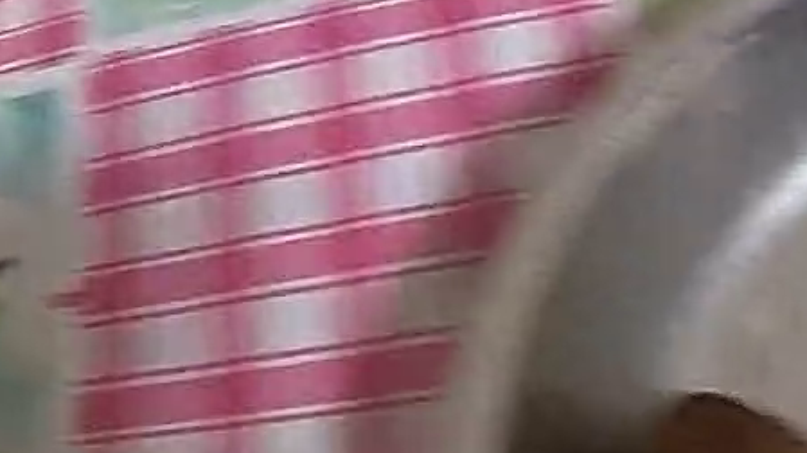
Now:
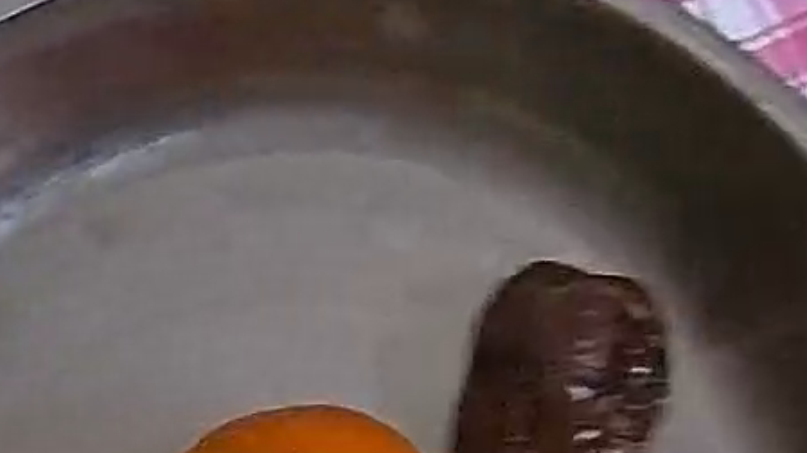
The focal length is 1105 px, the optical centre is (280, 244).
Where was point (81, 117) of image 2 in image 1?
out of view
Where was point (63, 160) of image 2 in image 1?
out of view
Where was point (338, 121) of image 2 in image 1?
out of view
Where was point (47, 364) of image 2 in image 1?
out of view
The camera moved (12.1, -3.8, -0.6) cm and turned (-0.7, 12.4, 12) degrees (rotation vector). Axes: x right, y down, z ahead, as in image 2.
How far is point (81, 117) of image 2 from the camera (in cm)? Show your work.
Match in image 1: out of view, so can't triangulate
Depth by eye ≈ 21.4 cm
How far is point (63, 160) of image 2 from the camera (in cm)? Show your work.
Match in image 1: out of view, so can't triangulate
Depth by eye ≈ 21.6 cm
